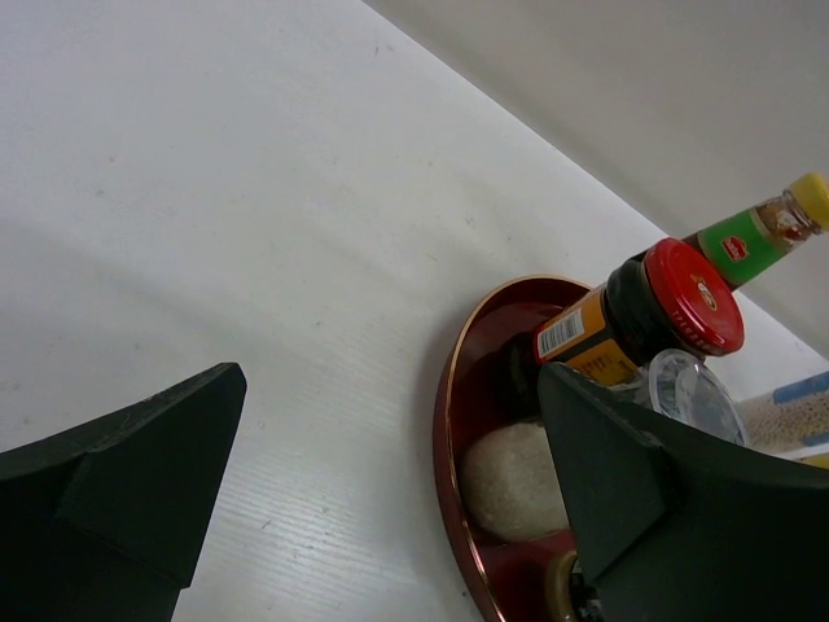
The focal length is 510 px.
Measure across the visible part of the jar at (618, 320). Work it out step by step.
Physical size ≈ 13.7 cm
Opposite edges: (495, 361), (726, 286)
Size in pixels = √((726 − 495)² + (361 − 286)²) = 243 px
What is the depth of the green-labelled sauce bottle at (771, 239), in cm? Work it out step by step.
Physical size ≈ 3.2 cm
Opposite edges: (754, 208), (781, 257)
Size in pixels = √((781 − 754)² + (257 − 208)²) = 56 px
Distance = focal length × physical size ÷ size in pixels = 510 × 3.2 ÷ 56 = 29.1 cm
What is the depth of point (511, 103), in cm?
57.2
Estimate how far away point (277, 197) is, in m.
0.316
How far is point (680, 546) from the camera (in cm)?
7.3
